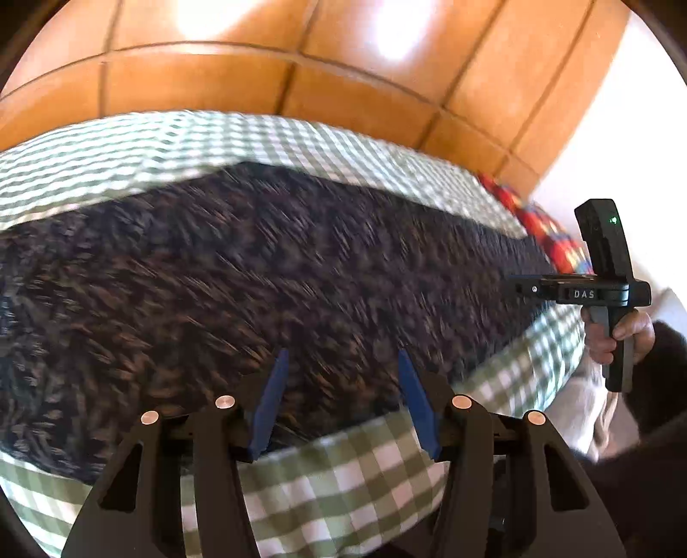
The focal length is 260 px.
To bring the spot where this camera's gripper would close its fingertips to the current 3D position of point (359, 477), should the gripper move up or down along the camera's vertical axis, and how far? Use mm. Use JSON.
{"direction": "down", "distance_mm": 64}

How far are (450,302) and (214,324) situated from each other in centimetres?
18.5

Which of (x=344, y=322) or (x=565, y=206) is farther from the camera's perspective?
(x=565, y=206)

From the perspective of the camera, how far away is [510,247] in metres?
0.379

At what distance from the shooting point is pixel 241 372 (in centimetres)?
11.6

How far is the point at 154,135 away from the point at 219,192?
0.685 ft

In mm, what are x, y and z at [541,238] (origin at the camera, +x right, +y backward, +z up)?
(442, -466, 106)

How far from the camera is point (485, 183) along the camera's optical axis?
0.579 m

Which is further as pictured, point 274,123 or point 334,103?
point 334,103

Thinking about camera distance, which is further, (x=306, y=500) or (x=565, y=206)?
(x=565, y=206)

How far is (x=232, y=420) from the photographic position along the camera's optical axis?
6.7cm

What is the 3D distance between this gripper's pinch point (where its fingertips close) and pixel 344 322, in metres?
0.036

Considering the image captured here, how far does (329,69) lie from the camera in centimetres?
38.7

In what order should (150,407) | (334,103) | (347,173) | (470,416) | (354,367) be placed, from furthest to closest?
1. (334,103)
2. (347,173)
3. (354,367)
4. (150,407)
5. (470,416)

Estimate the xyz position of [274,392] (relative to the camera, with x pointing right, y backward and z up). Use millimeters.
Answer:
(-25, -87, -39)

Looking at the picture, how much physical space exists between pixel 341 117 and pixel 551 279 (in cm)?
49.8

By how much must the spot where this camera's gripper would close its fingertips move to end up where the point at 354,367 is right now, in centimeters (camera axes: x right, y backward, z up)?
(0.6, -1.5, -1.2)

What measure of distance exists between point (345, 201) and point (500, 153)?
74.5 cm

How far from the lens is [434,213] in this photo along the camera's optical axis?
0.316m

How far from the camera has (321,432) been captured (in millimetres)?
118

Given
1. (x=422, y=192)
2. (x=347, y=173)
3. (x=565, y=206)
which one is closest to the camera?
(x=347, y=173)

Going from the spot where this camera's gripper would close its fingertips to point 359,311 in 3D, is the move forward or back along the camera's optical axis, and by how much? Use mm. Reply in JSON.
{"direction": "forward", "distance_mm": 45}

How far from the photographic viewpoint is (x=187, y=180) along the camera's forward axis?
0.195m

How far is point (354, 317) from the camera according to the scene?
0.560 feet

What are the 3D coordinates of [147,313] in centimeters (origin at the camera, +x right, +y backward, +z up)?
(-10.3, -11.0, -1.5)

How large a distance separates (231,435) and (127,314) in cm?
9.5

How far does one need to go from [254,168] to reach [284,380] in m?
0.210
